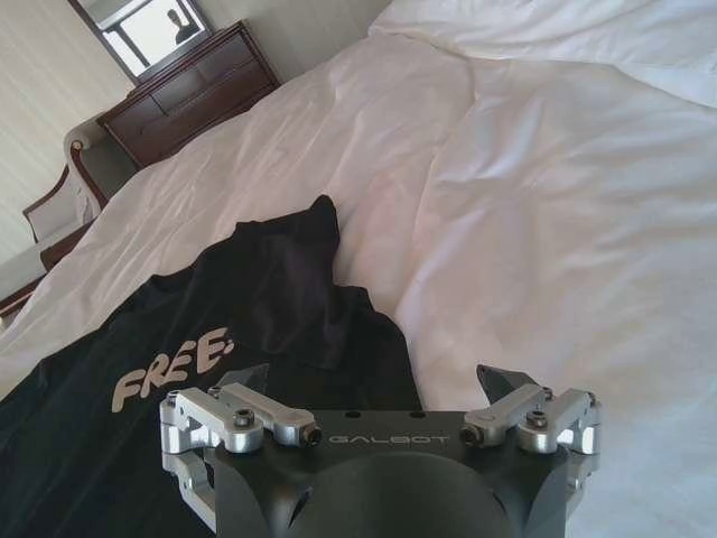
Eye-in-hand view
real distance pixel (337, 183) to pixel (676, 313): 473 mm
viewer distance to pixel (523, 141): 443 mm
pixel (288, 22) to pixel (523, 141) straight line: 3299 mm
